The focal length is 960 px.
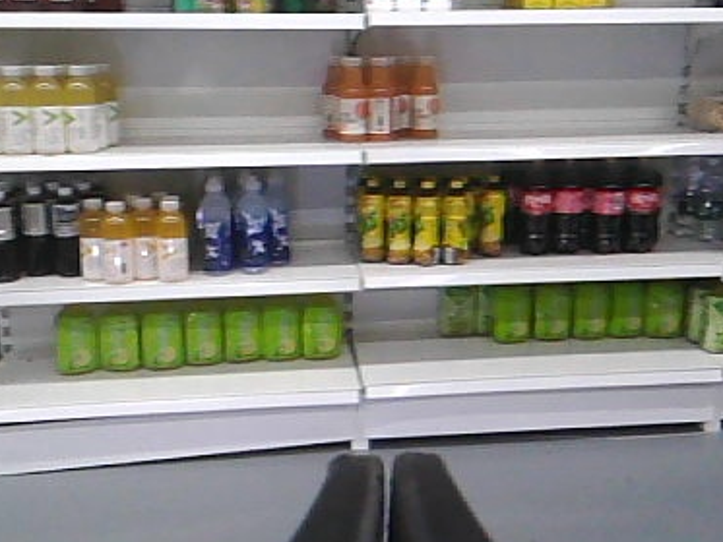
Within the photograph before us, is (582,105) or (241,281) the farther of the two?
(582,105)

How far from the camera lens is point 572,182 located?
96.80 inches

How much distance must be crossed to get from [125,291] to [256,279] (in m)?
0.301

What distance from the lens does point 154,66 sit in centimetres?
238.5

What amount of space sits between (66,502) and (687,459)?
4.649 feet

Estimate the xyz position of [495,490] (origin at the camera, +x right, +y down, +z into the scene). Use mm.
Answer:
(295, 489, 2110)

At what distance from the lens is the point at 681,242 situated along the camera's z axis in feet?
8.420

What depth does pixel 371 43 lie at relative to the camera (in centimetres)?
241.5

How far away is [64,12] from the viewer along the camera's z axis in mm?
2093

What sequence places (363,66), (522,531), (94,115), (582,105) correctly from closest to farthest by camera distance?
(522,531) < (94,115) < (363,66) < (582,105)

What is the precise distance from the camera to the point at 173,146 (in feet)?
7.778

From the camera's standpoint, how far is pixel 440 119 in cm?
249.9

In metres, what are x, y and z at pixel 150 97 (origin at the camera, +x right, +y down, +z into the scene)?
(-0.525, -0.430, 2.408)

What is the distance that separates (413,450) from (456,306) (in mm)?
446

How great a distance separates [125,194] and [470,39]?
0.948 m

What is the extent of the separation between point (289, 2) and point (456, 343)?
0.971 m

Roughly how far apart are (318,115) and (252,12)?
404mm

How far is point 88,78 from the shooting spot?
2155 mm

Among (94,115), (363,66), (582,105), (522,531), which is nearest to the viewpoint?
(522,531)

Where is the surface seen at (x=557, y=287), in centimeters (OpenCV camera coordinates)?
(51.5, 4.4, 251.6)

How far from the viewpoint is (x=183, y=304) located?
2.389 meters

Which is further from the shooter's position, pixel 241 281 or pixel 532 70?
pixel 532 70

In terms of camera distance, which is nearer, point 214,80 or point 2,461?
point 2,461
